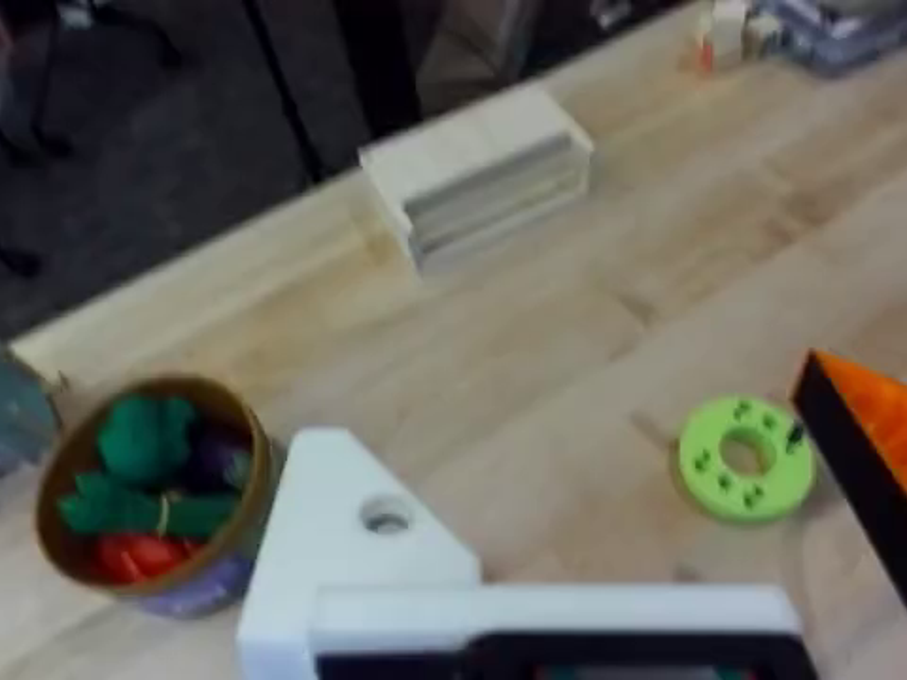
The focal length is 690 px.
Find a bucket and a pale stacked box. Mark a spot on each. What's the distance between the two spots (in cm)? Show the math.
Bucket: at (154, 495), depth ≈ 43.6 cm
Pale stacked box: at (482, 169), depth ≈ 59.5 cm
Difference across the image ≈ 32.5 cm
Depth difference = 59.5 - 43.6 = 15.9 cm
Total distance = √(difference across the image² + depth difference²) = √(32.5² + 15.9²) = 36.2 cm
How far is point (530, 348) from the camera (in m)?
0.557
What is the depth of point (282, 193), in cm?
195.0
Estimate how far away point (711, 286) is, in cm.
57.3
